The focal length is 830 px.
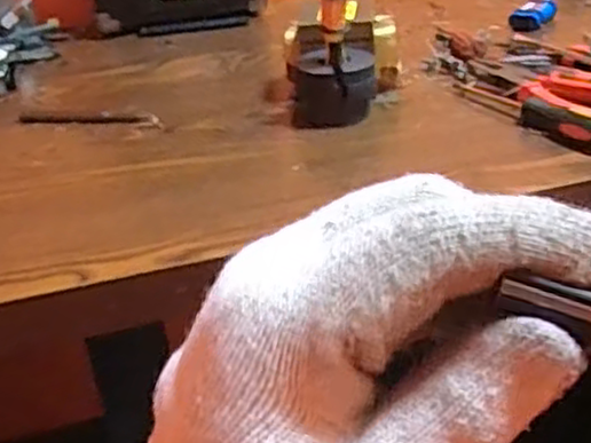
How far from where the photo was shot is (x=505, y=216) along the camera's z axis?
0.186 metres

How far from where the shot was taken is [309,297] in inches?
7.30

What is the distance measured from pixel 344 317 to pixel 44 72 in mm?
805

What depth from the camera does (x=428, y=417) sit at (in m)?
0.190

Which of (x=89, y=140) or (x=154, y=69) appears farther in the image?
(x=154, y=69)

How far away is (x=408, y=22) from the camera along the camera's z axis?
96.0 centimetres

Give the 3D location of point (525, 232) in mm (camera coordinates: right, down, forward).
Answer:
(52, 3, 184)

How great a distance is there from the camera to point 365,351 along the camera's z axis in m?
0.185

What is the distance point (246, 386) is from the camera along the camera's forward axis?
187mm

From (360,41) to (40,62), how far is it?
1.311 feet

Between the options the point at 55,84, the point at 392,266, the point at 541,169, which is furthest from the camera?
the point at 55,84

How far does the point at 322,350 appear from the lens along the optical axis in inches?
7.23

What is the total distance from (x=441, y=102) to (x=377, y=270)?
1.885 feet

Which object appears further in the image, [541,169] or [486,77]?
[486,77]

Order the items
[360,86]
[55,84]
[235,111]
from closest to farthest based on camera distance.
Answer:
[360,86]
[235,111]
[55,84]

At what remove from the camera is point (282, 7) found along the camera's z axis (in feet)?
3.407

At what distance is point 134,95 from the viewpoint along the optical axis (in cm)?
81.5

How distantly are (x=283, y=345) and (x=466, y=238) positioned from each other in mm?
47

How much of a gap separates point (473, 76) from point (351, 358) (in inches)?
24.19

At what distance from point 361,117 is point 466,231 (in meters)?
0.531

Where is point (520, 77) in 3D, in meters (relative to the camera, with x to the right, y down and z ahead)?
(0.198, -0.127, 0.722)

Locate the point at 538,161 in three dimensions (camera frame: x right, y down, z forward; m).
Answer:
(0.185, -0.045, 0.624)
